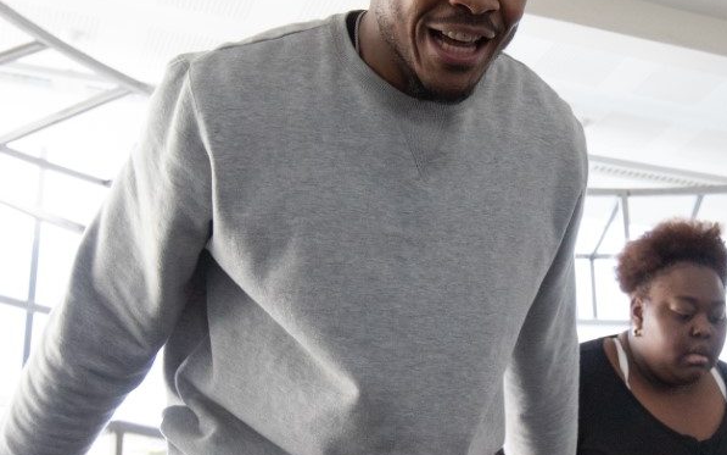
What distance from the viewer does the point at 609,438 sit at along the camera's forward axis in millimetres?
2251

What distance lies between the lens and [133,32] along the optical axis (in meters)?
6.76

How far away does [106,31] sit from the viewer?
22.2 ft

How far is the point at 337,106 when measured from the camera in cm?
113

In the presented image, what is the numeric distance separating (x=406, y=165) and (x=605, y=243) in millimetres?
9523

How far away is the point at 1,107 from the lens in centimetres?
757

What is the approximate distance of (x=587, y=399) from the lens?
90.9 inches

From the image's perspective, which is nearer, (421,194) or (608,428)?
(421,194)

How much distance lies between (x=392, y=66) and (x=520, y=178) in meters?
0.16

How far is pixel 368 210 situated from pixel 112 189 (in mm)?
251

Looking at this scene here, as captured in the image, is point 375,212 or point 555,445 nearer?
point 375,212

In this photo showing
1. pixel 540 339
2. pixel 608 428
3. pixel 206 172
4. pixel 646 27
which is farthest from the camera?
pixel 646 27

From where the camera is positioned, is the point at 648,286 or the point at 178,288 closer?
the point at 178,288

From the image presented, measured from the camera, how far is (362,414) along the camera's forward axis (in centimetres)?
105

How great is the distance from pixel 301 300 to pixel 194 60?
0.80 feet

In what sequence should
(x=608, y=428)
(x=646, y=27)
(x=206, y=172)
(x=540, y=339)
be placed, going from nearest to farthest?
(x=206, y=172), (x=540, y=339), (x=608, y=428), (x=646, y=27)

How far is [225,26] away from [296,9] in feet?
1.37

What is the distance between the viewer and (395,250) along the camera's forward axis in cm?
109

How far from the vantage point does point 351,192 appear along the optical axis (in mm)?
1099

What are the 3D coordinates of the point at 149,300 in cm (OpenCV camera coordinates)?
(-19, 7, 113)

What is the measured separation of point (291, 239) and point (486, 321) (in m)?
0.19

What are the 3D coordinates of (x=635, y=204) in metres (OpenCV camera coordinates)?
(1.92, -0.16, 8.64)

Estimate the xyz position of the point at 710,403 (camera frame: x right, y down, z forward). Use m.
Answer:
(0.69, 0.35, 2.40)
